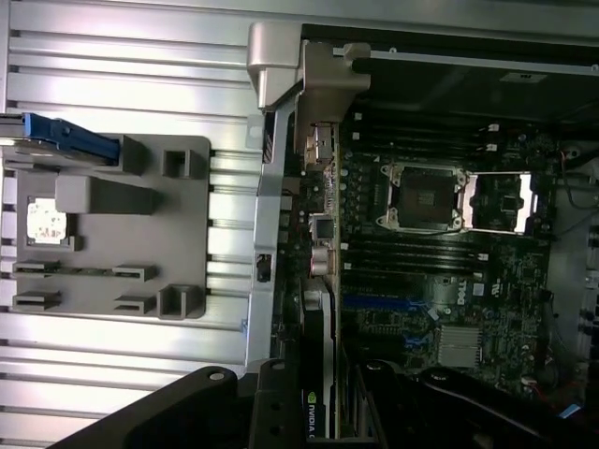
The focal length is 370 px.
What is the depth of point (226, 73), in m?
0.42
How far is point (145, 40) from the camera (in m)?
0.41
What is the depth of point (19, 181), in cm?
41.6
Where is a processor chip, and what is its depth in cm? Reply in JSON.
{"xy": [47, 224], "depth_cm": 40.3}
